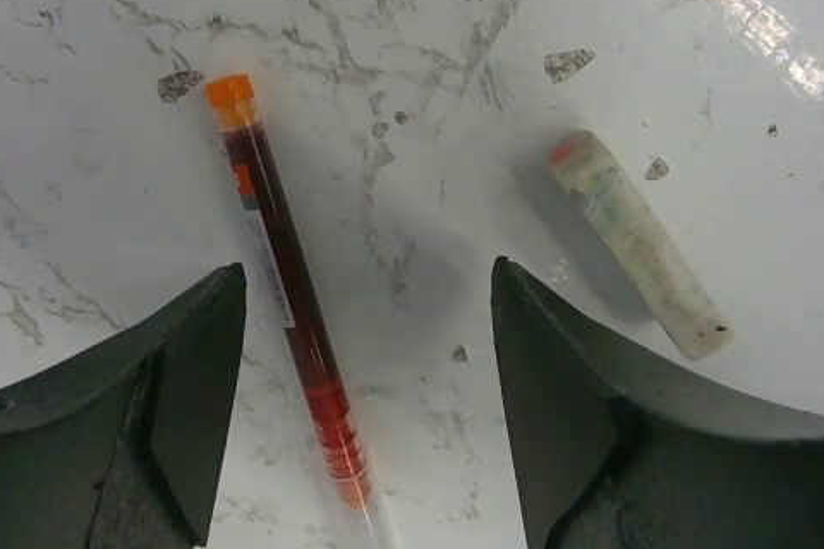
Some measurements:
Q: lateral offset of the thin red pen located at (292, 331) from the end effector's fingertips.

Around 0.017 m left.

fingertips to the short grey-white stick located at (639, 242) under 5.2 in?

Yep

